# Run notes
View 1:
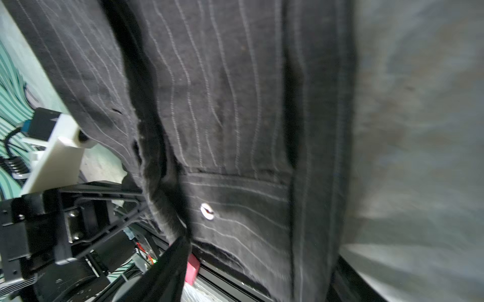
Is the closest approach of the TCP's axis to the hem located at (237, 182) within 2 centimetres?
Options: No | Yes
No
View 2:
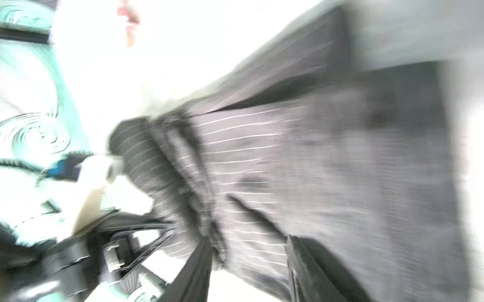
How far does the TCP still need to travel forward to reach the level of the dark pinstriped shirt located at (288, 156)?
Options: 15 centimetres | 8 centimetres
8 centimetres
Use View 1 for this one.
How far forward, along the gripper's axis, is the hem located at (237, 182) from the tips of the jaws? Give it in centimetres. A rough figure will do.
1 centimetre.
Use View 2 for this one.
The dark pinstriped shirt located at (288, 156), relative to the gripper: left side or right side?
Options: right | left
right
